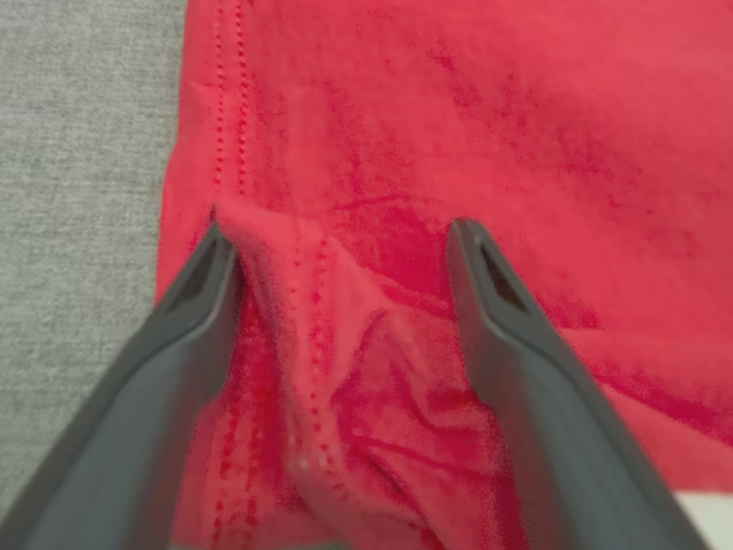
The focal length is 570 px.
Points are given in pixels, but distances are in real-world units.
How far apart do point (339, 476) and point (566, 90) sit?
3.24 inches

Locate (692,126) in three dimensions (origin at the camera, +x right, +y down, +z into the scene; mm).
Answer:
(64, -29, 111)

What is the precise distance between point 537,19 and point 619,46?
18mm

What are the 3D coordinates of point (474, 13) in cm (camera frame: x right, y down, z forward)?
(2.2, -5.3, 10.9)

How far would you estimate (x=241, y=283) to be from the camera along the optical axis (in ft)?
0.326

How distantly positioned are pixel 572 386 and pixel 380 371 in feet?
0.115

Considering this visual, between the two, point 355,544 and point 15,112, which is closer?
point 355,544

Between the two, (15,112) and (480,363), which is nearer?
(480,363)

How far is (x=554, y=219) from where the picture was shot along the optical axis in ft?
0.360

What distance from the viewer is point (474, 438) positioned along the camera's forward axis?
99mm

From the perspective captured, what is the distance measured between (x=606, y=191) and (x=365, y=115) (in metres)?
0.049

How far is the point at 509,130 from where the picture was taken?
0.110m

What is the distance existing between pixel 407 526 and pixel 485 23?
0.305ft

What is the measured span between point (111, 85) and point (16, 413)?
75 millimetres

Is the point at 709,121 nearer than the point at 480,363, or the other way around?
the point at 480,363

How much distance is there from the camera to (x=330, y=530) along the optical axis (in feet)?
0.326

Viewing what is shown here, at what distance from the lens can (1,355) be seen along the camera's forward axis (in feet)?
0.330

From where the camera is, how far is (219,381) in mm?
88

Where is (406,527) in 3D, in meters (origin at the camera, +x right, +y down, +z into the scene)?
(0.006, 0.040, 0.096)

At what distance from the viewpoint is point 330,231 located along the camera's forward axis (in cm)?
10.9

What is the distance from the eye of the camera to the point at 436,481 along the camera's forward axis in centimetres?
9.7
